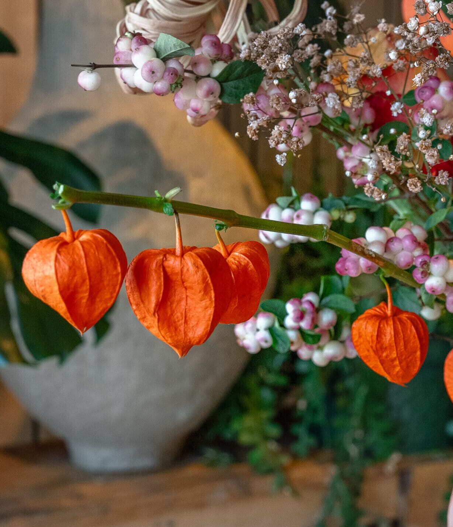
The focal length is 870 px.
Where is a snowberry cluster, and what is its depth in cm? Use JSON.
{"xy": [170, 74], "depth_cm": 41.2}
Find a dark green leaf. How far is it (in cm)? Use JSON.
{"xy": [239, 80], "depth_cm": 43.9}
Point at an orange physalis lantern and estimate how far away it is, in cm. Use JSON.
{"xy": [179, 292], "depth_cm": 35.4}
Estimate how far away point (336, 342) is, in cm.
51.8
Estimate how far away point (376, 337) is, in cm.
41.7
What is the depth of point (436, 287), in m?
0.448
